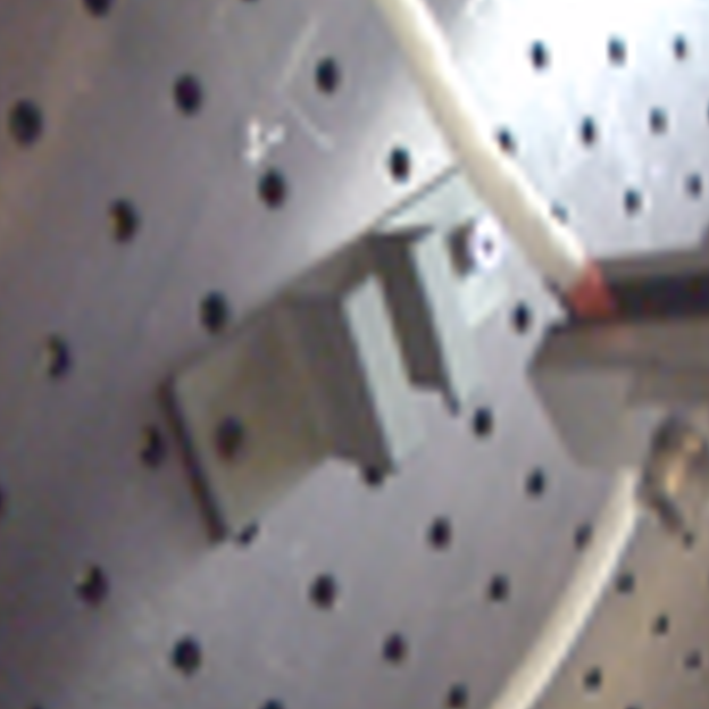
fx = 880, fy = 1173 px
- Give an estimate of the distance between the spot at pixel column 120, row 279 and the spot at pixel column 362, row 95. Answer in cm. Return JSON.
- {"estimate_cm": 7}
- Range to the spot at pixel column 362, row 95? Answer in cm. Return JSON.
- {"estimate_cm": 20}
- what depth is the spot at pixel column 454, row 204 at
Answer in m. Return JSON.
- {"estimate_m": 0.22}
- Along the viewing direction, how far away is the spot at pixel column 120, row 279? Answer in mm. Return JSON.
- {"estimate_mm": 171}
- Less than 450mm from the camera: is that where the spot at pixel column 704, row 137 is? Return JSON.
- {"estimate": true}
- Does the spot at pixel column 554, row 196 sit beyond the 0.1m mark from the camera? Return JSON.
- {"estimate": true}
